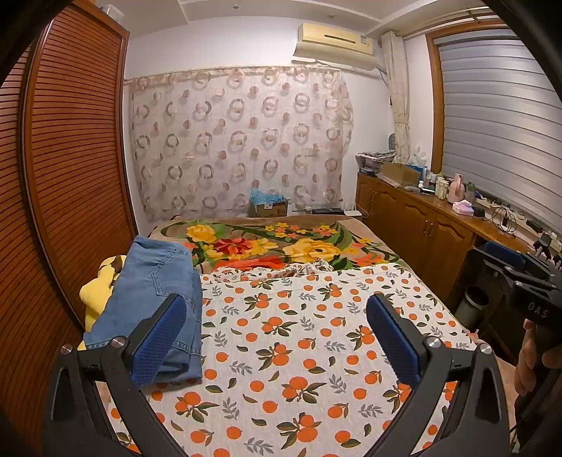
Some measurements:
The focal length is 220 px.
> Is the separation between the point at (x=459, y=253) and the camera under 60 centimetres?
No.
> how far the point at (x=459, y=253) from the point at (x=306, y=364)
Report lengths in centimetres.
Approximately 132.0 centimetres.
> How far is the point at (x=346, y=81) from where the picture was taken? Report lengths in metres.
About 1.727 metres from the camera.
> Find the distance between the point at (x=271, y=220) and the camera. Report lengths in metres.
1.518 metres.
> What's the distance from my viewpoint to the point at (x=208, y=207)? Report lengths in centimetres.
Approximately 205.3 centimetres.
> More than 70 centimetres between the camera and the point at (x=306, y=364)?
No.
